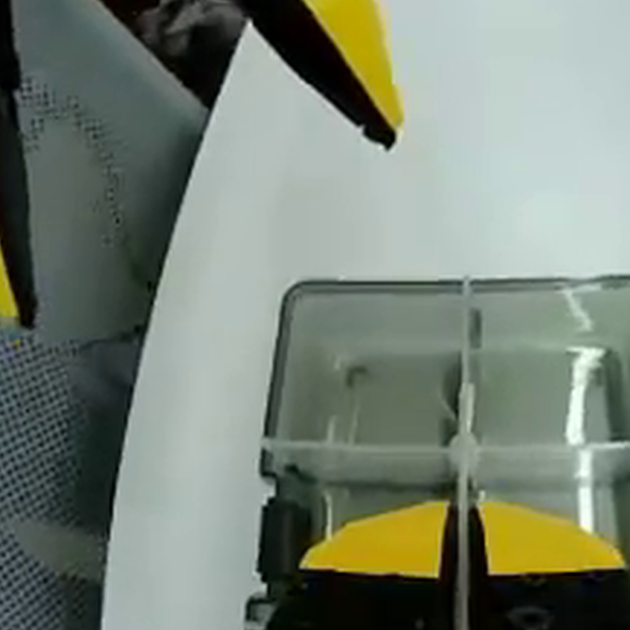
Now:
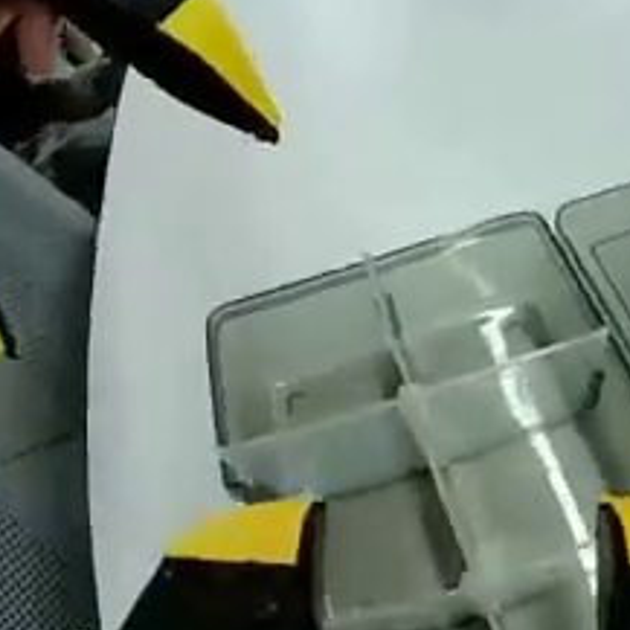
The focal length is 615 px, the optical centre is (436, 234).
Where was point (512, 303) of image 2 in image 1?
[604, 346]
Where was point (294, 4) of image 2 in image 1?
out of view
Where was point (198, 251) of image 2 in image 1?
[303, 185]
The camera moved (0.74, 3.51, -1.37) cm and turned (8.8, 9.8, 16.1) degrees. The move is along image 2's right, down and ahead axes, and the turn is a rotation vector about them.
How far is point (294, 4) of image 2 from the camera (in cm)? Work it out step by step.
Match in image 1: out of view, so can't triangulate
Depth by eye ~ 43.5 cm
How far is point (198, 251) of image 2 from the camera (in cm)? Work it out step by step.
Match in image 1: (303, 185)
Lens distortion: too large to triangulate
Depth by eye ~ 27.6 cm
